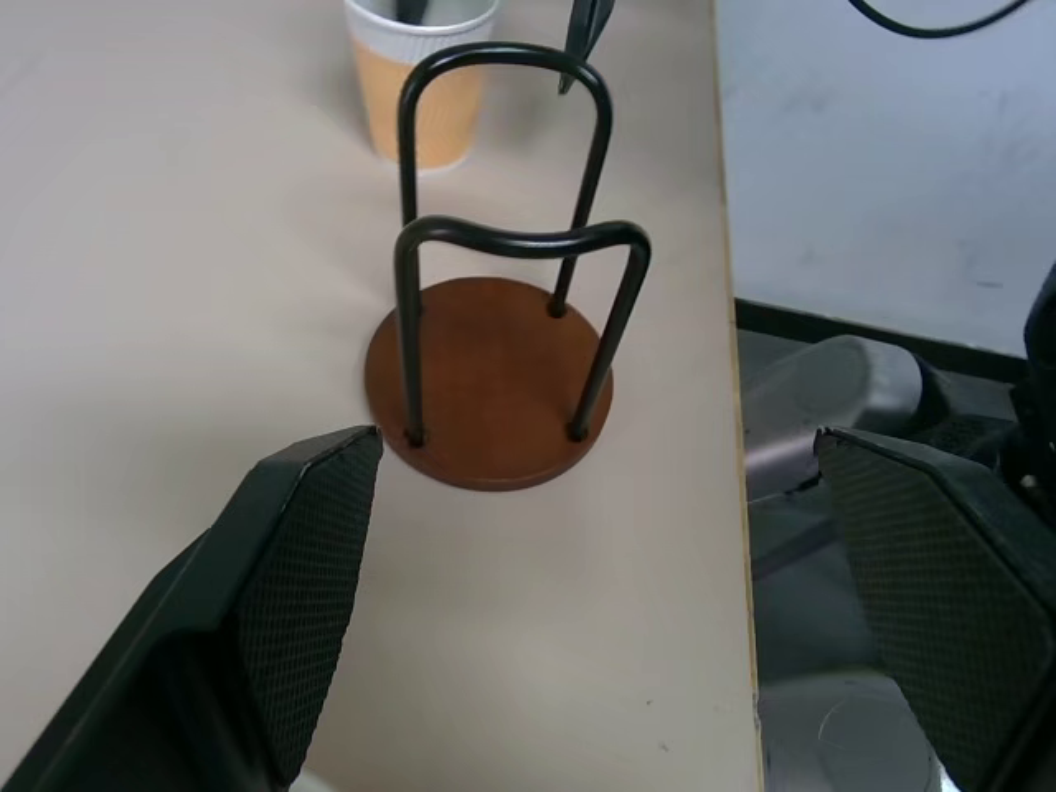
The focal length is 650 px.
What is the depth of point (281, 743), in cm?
6.7
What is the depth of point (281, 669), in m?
0.066
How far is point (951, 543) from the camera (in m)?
0.071
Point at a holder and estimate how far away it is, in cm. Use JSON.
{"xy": [507, 413], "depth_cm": 27.1}
